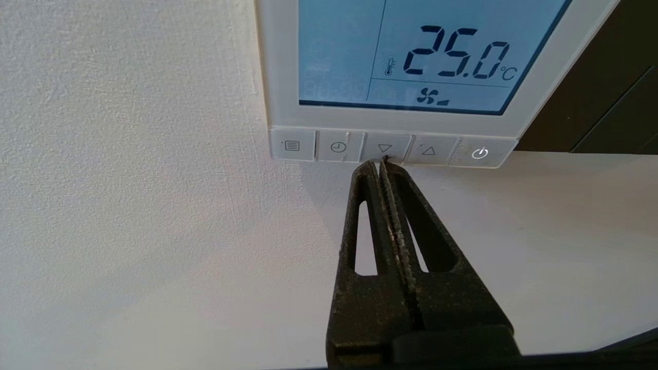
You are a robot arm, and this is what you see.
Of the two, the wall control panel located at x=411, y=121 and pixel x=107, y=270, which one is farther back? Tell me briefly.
Pixel x=107, y=270 is the farther one.
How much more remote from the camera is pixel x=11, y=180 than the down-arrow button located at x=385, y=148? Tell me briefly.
Pixel x=11, y=180 is 2.7 cm farther back.
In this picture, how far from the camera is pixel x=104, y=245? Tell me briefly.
It's about 17.9 cm away.
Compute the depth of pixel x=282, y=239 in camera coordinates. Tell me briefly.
Maybe 18.7 cm.
